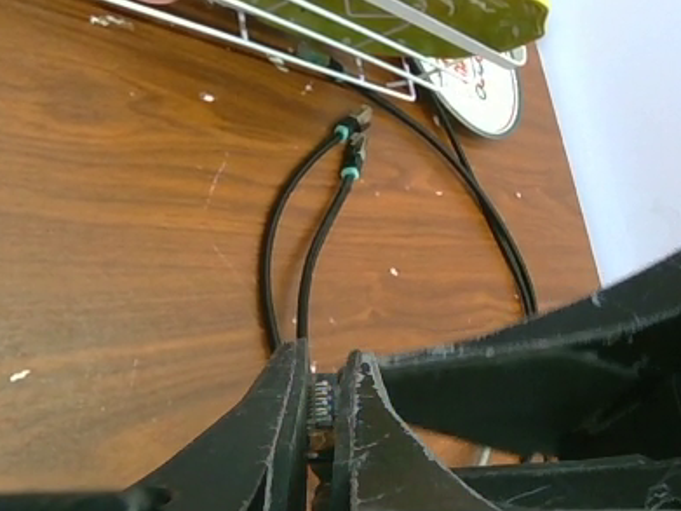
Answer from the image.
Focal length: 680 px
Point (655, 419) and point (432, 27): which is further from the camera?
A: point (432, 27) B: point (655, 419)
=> A: point (432, 27)
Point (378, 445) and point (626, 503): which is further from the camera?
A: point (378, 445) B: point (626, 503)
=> B: point (626, 503)
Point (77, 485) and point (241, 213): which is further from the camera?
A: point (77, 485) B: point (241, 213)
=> B: point (241, 213)
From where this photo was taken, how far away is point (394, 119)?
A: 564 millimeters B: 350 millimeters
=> A: 564 millimeters
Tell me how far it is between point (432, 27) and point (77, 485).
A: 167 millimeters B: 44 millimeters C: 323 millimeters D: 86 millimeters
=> C: 323 millimeters
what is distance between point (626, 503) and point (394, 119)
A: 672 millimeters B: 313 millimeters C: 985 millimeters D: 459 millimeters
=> D: 459 millimeters
